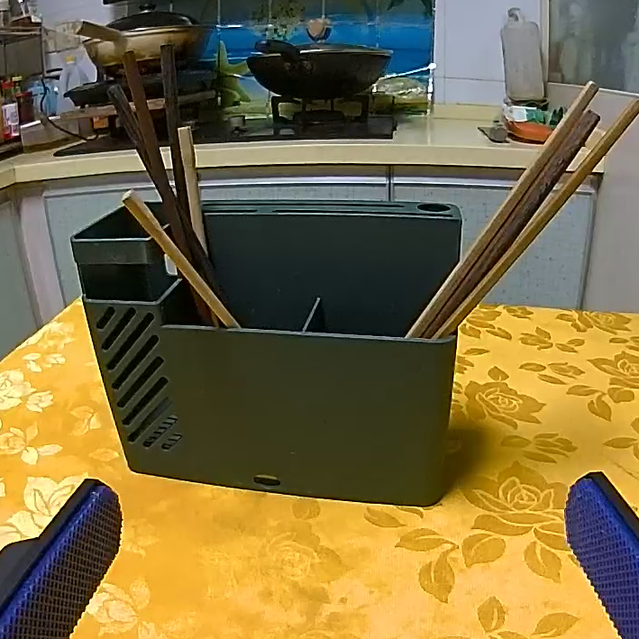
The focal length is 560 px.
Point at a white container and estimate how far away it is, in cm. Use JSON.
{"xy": [520, 33], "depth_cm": 119.6}
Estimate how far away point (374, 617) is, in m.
0.249
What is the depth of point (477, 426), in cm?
38.9
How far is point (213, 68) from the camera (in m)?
1.375
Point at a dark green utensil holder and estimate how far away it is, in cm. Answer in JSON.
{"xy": [310, 399], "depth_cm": 29.4}
